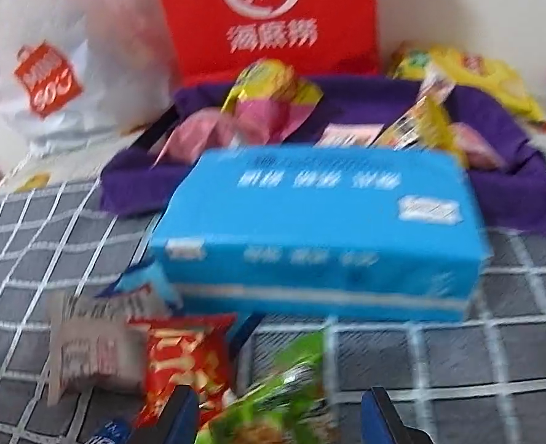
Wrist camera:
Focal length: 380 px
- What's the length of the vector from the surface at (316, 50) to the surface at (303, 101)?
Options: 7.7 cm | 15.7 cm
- 7.7 cm
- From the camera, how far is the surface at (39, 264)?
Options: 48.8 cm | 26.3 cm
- 26.3 cm
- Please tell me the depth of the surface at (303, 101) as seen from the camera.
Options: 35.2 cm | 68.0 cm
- 35.2 cm
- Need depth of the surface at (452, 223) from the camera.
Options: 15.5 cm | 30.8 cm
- 15.5 cm
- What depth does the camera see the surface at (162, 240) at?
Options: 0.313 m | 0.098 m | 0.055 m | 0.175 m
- 0.175 m
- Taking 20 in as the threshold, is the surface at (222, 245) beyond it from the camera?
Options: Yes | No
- No
